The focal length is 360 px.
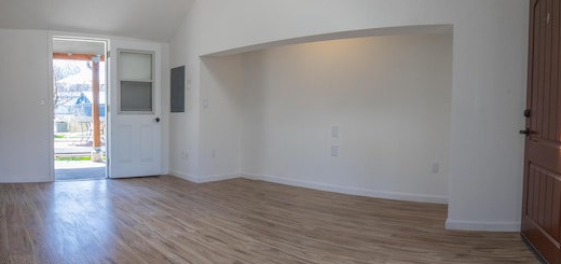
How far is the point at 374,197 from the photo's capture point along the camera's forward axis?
450 cm

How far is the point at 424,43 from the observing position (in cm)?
419

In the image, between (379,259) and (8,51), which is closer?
(379,259)

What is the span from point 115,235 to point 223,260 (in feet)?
3.58

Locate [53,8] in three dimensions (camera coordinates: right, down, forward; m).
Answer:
(-3.07, -1.68, 4.84)

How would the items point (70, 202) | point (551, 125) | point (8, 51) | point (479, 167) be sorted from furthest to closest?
point (8, 51) > point (70, 202) > point (479, 167) > point (551, 125)

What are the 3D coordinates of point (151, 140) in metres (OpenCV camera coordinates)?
(-2.09, 0.14, 5.89)

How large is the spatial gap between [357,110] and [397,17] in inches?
62.7

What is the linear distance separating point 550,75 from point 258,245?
7.84 ft

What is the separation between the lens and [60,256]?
2.54 metres

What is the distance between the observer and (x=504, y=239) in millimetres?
2945

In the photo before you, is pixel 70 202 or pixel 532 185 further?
pixel 70 202

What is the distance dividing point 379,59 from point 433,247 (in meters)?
2.43

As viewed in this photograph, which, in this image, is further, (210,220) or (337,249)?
(210,220)

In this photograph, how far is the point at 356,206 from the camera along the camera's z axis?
13.4 ft

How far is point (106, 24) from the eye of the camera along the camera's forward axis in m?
5.33

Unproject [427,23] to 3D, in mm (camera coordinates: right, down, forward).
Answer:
(1296, -960, 3166)

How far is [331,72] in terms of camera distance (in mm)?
4878

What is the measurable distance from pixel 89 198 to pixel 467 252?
4005 mm

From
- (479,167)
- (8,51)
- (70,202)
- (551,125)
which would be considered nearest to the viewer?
(551,125)

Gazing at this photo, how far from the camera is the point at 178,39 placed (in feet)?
18.9

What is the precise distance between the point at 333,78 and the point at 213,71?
1.85 metres

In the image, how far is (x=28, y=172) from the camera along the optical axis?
17.3ft
